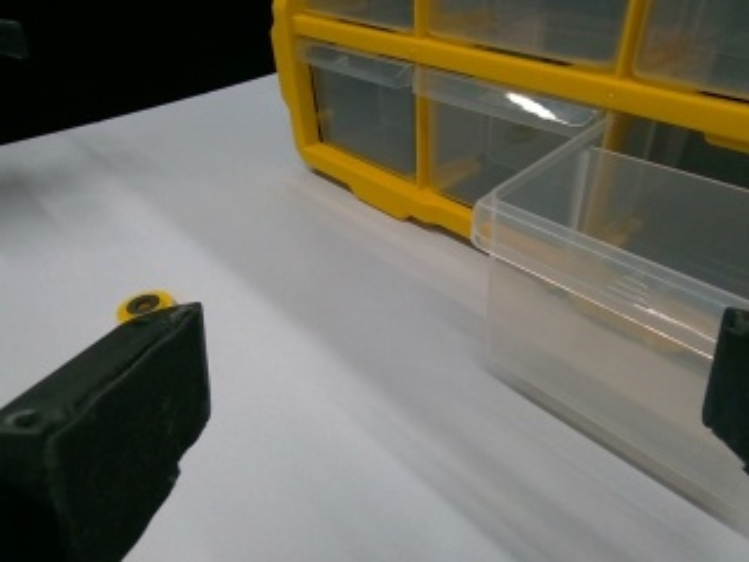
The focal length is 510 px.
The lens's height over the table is 7.3 in.
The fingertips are 4.4 in off the table.
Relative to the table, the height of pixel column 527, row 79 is 4.4 in.
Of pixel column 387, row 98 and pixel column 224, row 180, pixel column 387, row 98 is higher.
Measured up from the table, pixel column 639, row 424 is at 1.4 in.
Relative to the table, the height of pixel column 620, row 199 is 3.1 in.
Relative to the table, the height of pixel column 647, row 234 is 2.6 in.
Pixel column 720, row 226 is 3.2 in above the table.
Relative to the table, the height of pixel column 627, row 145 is 3.6 in.
